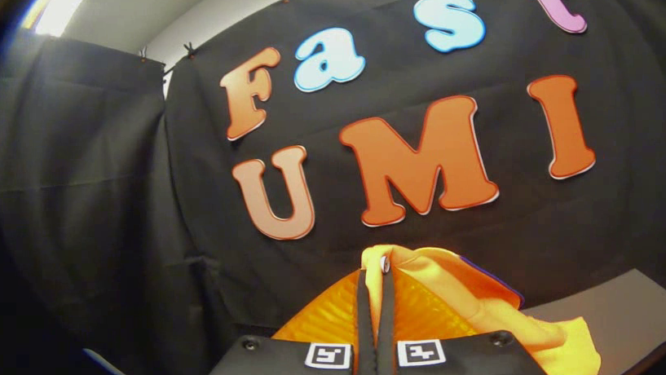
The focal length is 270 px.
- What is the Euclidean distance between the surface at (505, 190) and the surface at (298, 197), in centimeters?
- Approximately 61.5 cm.
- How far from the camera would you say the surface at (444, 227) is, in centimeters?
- Approximately 67.9 cm.
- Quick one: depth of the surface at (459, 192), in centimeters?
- Approximately 65.1 cm.
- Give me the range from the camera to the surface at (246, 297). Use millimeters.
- Approximately 982 mm.
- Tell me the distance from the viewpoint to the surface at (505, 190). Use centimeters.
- Approximately 59.8 cm.
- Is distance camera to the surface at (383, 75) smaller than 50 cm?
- No.
